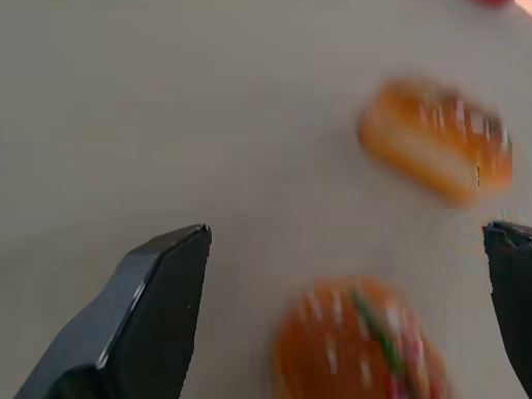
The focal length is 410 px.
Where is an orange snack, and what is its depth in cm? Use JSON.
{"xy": [430, 132], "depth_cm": 18.8}
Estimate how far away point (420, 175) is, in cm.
20.1
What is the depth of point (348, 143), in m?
0.21
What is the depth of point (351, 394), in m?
0.11
